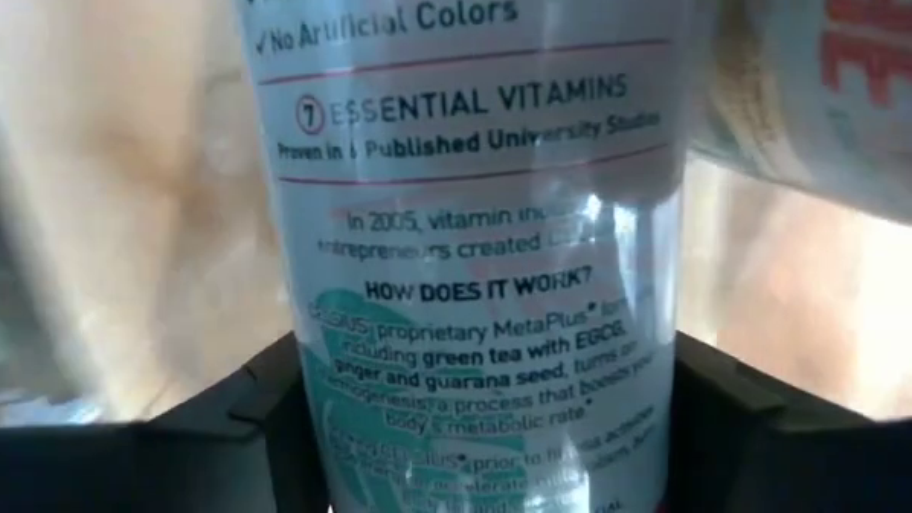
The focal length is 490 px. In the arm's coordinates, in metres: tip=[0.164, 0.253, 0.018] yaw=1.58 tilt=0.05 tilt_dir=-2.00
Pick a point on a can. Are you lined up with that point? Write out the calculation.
Can: pixel (470, 84)
Spot straight below the gripper: (483, 321)
Gap right in the picture ≈ -0.005 m
Gap up in the picture ≈ 0.051 m
Picture right, in the arm's axes = (cos(yaw), sin(yaw)) = (cos(1.58), sin(1.58)) = (-0.009, 1.000)
Picture up, in the arm's axes = (-sin(yaw), cos(yaw)) = (-1.000, -0.009)
Move = gap right · picture right + gap up · picture up = -0.005 · (-0.009, 1.000) + 0.051 · (-1.000, -0.009) = (-0.051, -0.005) m
Goal = tip + move = (0.164, 0.253) + (-0.051, -0.005) = (0.113, 0.248) m
Length of the move = √((-0.051)² + (-0.005)²) = 0.051 m
Lined up (within 0.02 m)? 0.051 ≥ 0.02, so no
